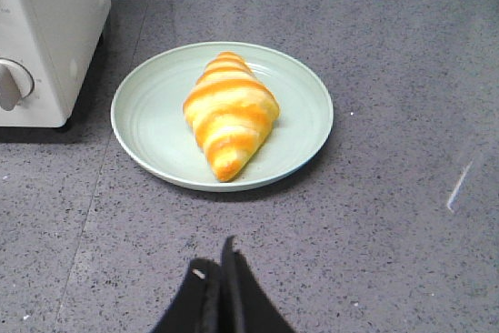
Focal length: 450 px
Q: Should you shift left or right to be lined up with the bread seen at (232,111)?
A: Right
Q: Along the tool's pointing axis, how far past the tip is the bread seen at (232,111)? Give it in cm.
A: 26.2 cm
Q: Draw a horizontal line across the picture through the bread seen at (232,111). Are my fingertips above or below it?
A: Below
